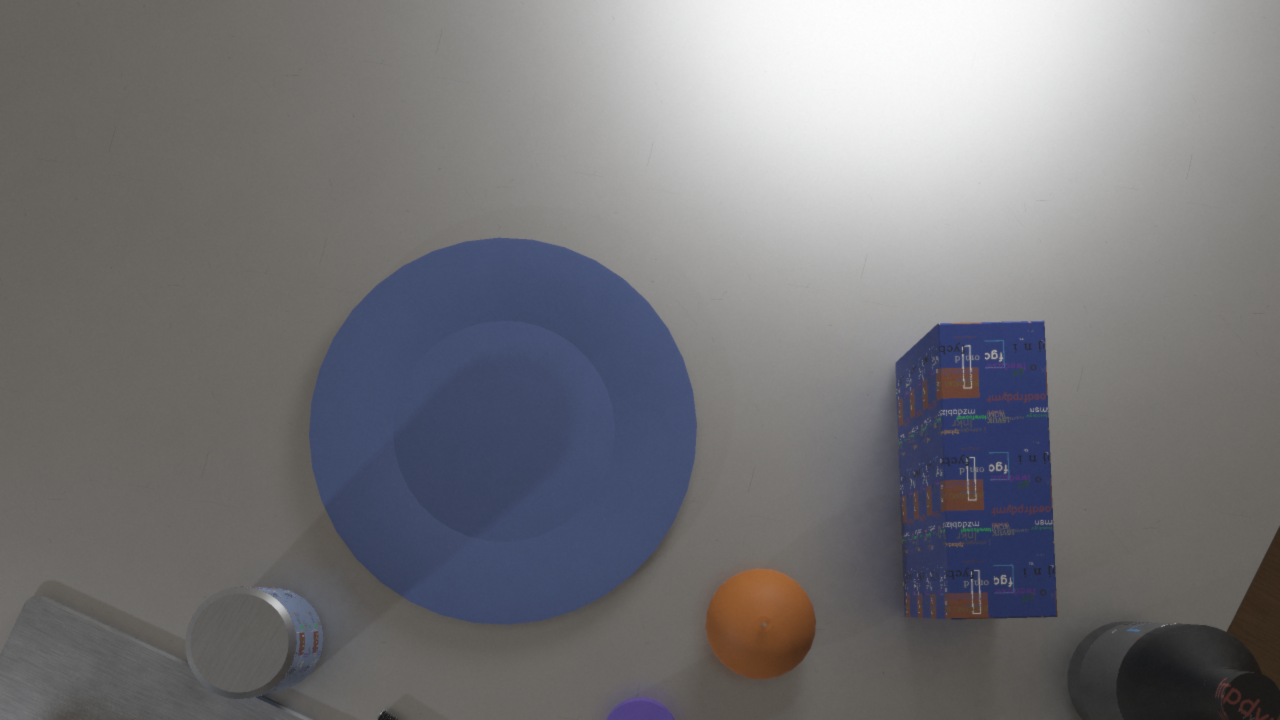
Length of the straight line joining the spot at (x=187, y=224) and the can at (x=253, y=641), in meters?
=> 0.30
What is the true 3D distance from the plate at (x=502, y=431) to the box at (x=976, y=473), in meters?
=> 0.35
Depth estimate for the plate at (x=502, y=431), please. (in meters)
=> 1.46
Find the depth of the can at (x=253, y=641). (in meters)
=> 1.33
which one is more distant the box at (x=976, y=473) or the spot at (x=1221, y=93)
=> spot at (x=1221, y=93)
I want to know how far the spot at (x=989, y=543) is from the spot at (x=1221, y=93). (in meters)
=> 0.42
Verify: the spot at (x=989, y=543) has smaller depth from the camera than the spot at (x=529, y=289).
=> Yep
